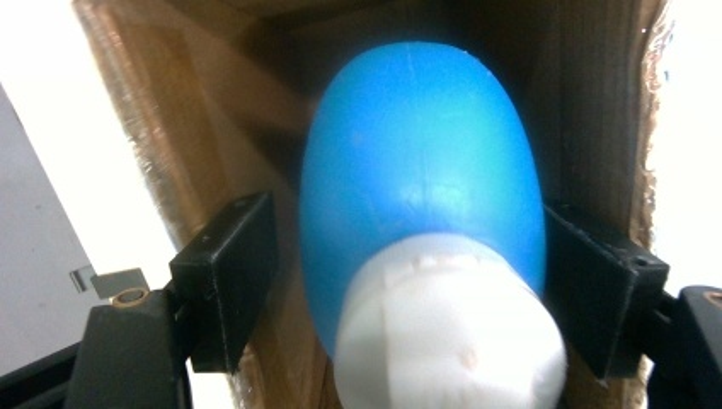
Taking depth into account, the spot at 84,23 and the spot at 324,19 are 16.3cm apart.
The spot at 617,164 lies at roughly 7.5cm from the camera.
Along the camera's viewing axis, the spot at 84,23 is 6.5cm out.
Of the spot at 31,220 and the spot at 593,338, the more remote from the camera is the spot at 31,220.
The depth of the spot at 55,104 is 25.6cm.
